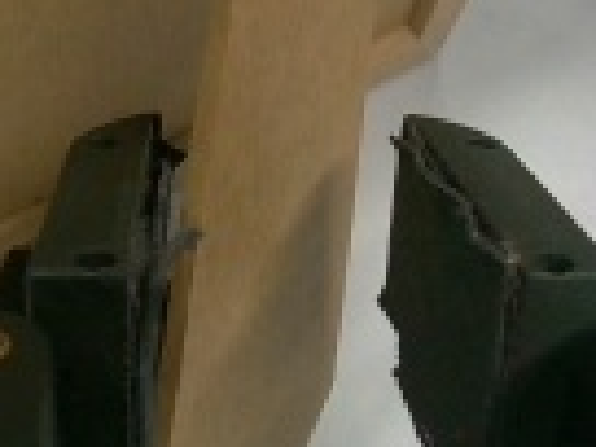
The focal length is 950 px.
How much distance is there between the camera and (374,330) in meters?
0.156

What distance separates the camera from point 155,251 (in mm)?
81

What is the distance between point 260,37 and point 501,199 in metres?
0.026

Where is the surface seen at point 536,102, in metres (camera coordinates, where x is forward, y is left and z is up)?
(0.184, -0.044, 0.023)

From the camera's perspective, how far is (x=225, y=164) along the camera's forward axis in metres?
0.083

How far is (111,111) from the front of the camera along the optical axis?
0.449 ft

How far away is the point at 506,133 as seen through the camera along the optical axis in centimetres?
18.0

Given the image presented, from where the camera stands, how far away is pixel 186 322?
8.0cm

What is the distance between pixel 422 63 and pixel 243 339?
105 mm

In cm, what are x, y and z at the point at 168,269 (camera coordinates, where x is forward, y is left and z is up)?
(8.0, 1.1, -0.4)

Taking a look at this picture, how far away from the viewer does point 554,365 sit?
7.9 centimetres

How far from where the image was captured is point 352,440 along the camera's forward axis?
0.481 feet

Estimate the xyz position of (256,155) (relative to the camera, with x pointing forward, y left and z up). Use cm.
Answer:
(8.9, 0.4, 0.6)

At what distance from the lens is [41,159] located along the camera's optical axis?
131 mm

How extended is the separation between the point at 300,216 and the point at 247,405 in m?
0.021

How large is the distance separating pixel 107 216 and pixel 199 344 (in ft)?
0.044
